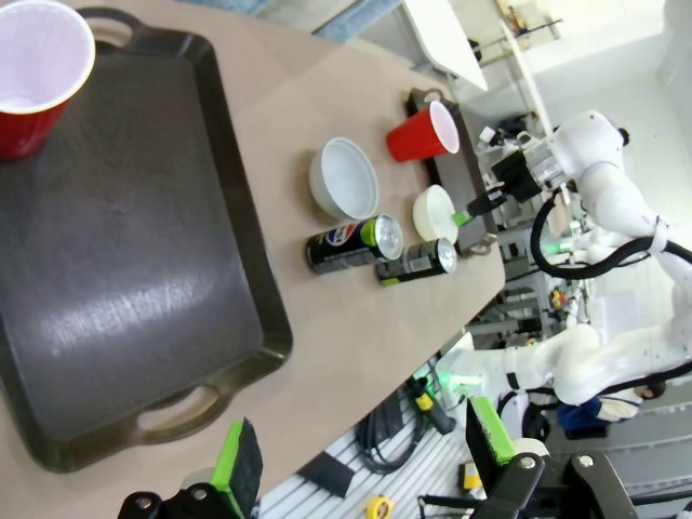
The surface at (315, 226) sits 54.7cm from the camera.
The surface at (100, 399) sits 27.8cm from the camera.
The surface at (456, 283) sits 91.8cm from the camera.
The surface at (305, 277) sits 52.7cm from the camera.
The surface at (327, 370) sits 54.0cm from the camera.
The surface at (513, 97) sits 462.6cm from the camera.
